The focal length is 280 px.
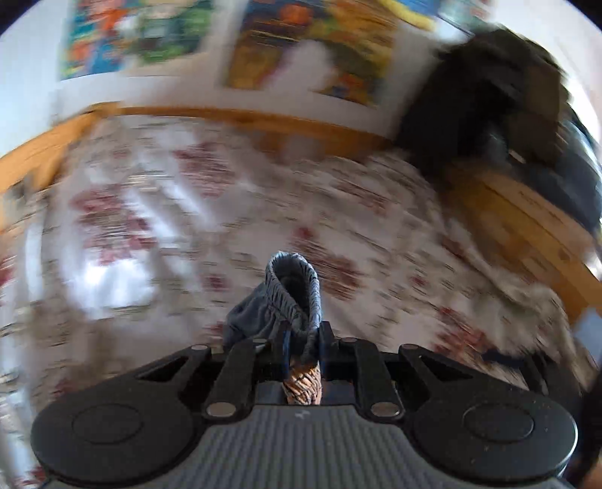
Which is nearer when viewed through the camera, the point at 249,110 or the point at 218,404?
the point at 218,404

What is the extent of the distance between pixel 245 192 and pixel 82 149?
382mm

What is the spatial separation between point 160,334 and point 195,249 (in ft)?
0.585

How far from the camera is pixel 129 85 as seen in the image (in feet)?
1.934

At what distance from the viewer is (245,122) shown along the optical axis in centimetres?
72.7

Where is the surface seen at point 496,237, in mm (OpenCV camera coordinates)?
(554, -68, 666)

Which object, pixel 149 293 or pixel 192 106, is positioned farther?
pixel 192 106

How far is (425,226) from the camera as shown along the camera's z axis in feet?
2.067

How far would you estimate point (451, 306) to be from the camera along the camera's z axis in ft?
1.583

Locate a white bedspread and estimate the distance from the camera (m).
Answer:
(180, 210), 0.471 m

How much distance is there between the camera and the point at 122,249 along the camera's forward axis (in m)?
0.348

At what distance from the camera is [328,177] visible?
67.8 centimetres

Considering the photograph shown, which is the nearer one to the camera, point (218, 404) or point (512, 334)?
point (218, 404)

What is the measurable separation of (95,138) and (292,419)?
661mm

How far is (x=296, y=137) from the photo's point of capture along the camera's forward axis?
799 millimetres

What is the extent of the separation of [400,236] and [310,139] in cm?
42.3

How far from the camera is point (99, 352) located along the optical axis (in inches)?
9.68

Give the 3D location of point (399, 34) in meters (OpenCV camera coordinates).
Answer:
(0.327, -0.772, 0.680)
